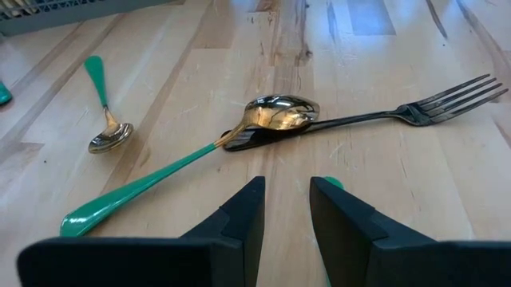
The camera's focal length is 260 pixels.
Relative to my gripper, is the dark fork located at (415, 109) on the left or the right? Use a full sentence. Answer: The lateral correction needed for the dark fork located at (415, 109) is to the right.
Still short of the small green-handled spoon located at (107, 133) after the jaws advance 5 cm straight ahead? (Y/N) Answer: Y
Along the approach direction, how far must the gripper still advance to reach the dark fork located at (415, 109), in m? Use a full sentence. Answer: Depth-wise, along the approach, the dark fork located at (415, 109) lies in front of the fingers by 0.102 m.
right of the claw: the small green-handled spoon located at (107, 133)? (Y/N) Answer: N
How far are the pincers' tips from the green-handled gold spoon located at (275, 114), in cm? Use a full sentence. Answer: Measured at the fingertips, my distance to the green-handled gold spoon located at (275, 114) is 9.4 cm.
